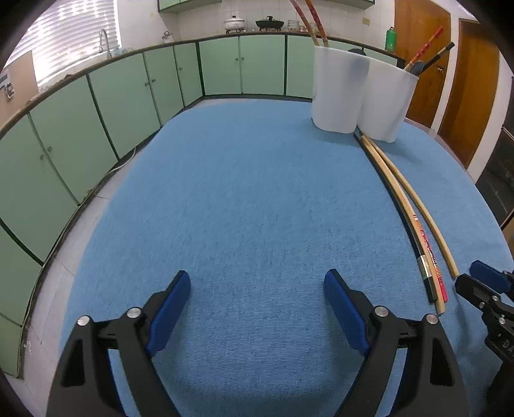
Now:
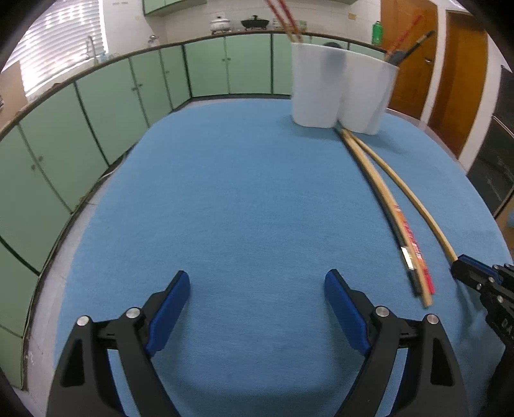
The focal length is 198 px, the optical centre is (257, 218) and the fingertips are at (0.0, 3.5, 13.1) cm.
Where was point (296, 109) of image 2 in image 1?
[316, 112]
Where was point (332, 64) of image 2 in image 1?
[357, 70]
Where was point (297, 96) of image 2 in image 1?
[319, 100]
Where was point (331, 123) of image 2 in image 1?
[351, 129]
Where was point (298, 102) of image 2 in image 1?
[319, 106]
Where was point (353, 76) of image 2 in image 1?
[374, 83]
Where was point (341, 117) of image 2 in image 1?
[361, 123]
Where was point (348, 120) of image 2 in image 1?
[367, 127]
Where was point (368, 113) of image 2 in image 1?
[387, 120]
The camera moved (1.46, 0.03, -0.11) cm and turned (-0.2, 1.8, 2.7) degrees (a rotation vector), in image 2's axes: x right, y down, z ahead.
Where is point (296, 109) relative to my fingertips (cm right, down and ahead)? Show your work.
In image 1: (316, 112)
Lens distortion: too large to triangulate
Depth by eye ≈ 23.5 cm
Right of the camera ≈ 5.3 cm
Down from the camera ≈ -14.8 cm
From the fingertips = (right, down, depth) - fingertips = (5.3, -14.8, 23.5) - (0.0, 3.5, 13.1) = (5.3, -18.3, 10.4) cm
Between the fingers? no
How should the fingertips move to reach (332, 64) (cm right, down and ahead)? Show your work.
In image 1: (357, 70)
Lens distortion: too large to triangulate
Depth by eye ≈ 16.8 cm
Right of the camera ≈ 9.0 cm
Down from the camera ≈ -18.3 cm
From the fingertips = (right, down, depth) - fingertips = (9.0, -18.3, 16.8) - (0.0, 3.5, 13.1) = (9.0, -21.8, 3.7) cm
Between the fingers? no
